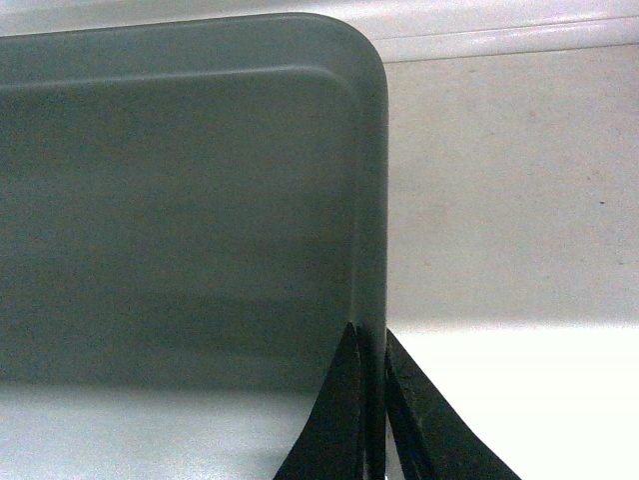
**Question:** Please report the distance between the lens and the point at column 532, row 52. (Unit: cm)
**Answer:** About 29.1 cm.

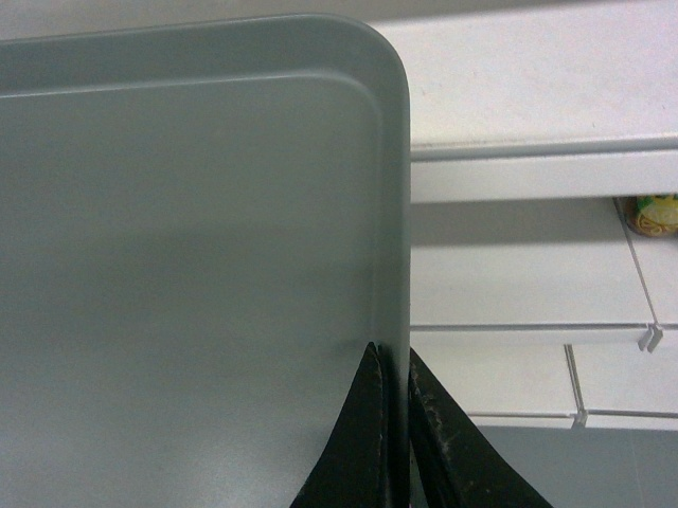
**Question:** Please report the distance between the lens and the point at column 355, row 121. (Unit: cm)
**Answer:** About 13.4 cm.

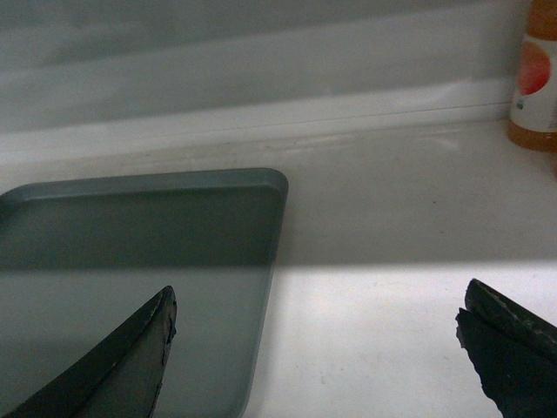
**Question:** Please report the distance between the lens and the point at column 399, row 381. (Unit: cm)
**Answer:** About 19.7 cm.

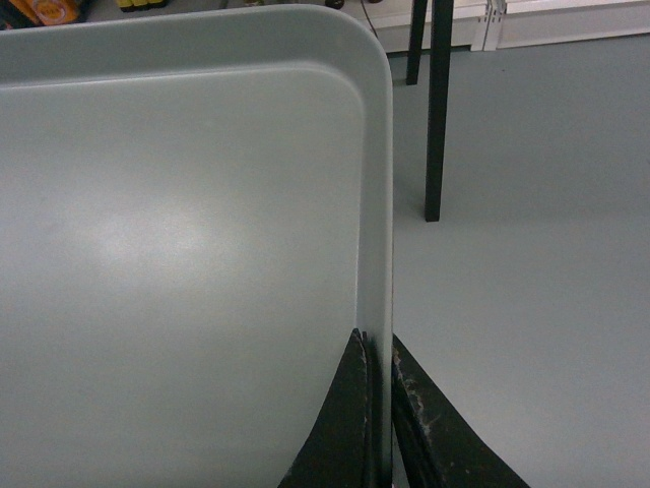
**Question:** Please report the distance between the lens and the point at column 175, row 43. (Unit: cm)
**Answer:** About 13.5 cm.

